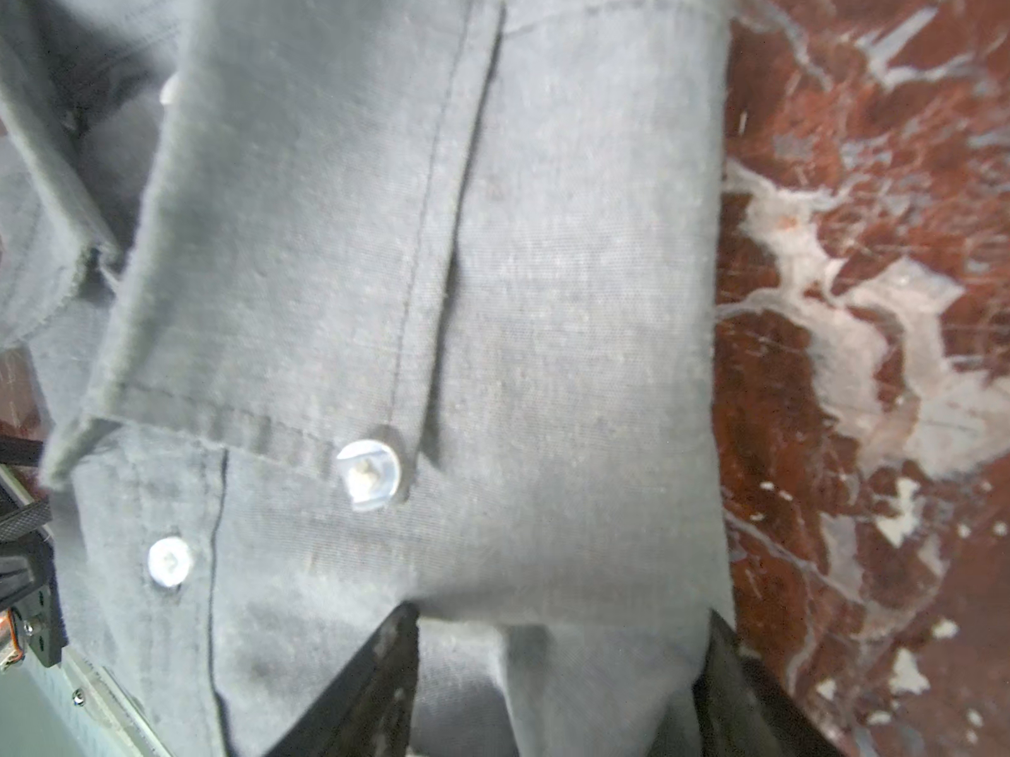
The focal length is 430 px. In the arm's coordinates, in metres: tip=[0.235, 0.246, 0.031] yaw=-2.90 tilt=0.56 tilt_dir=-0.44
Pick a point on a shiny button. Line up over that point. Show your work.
Shiny button: at (367, 461)
Spot straight below the gripper: (579, 571)
Error right in the picture ≈ -0.030 m
Error up in the picture ≈ 0.036 m
Picture right, in the arm's axes = (cos(yaw), sin(yaw)) = (cos(-2.90), sin(-2.90)) = (-0.971, -0.239)
Picture up, in the arm's axes = (-sin(yaw), cos(yaw)) = (0.239, -0.971)
Move = error right × picture right + error up × picture up = -0.030 × (-0.971, -0.239) + 0.036 × (0.239, -0.971) = (0.038, -0.028) m
Target = tip + move = (0.235, 0.246) + (0.038, -0.028) = (0.273, 0.218) m
Length of the move = √(0.038² + (-0.028)²) = 0.047 m
Lined up before the move (within 0.02 m)? 0.047 ≥ 0.02, so no
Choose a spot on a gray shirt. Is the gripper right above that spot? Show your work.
Gray shirt: at (388, 248)
Spot straight below the gripper: (579, 571)
Error right in the picture ≈ -0.027 m
Error up in the picture ≈ 0.076 m
Picture right, in the arm's axes = (cos(yaw), sin(yaw)) = (cos(-2.90), sin(-2.90)) = (-0.971, -0.239)
Picture up, in the arm's axes = (-sin(yaw), cos(yaw)) = (0.239, -0.971)
Move = error right × picture right + error up × picture up = -0.027 × (-0.971, -0.239) + 0.076 × (0.239, -0.971) = (0.044, -0.067) m
Target = tip + move = (0.235, 0.246) + (0.044, -0.067) = (0.279, 0.179) m
Length of the move = √(0.044² + (-0.067)²) = 0.080 m
Lined up (within 0.02 m)? 0.080 ≥ 0.02, so no
